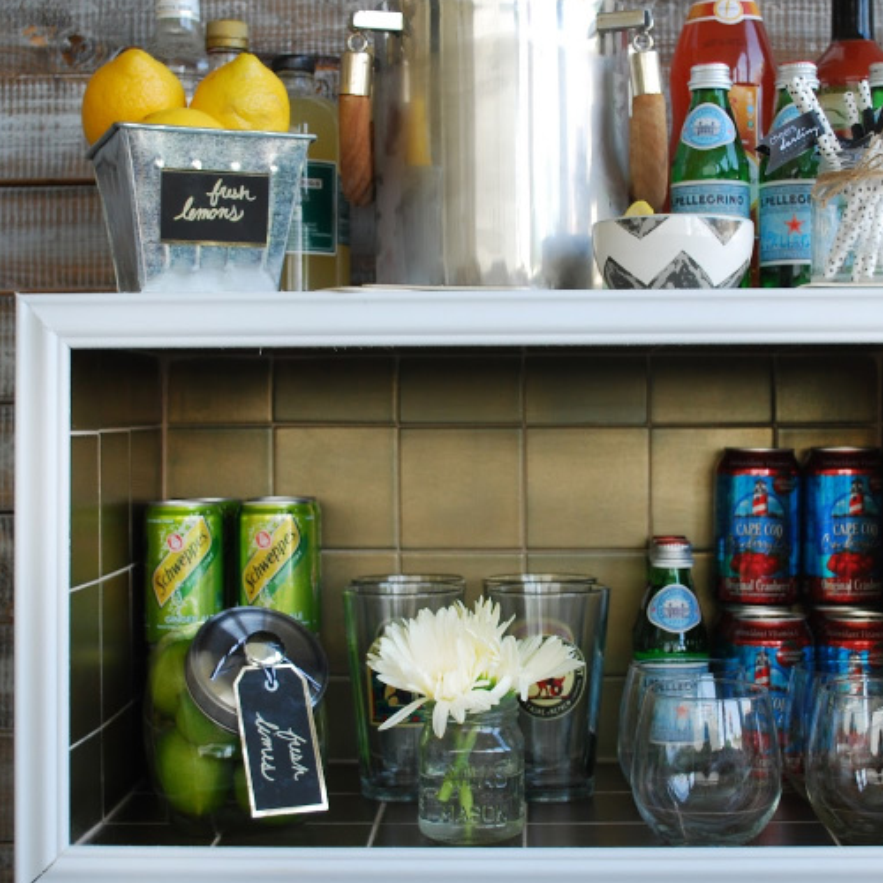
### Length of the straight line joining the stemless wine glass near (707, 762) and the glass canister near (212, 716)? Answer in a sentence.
The actual distance between the stemless wine glass near (707, 762) and the glass canister near (212, 716) is close to 0.35 m.

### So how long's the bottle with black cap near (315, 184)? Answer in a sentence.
The maximum extent of the bottle with black cap near (315, 184) is roughly 0.18 m.

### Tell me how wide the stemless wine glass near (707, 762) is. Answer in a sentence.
Side to side, the width of the stemless wine glass near (707, 762) is about 0.10 m.

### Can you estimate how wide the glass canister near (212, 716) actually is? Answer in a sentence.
The real-world width of the glass canister near (212, 716) is close to 0.14 m.

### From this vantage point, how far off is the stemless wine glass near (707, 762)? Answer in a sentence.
Relative to the camera, the stemless wine glass near (707, 762) sits at a depth of 1.38 m.

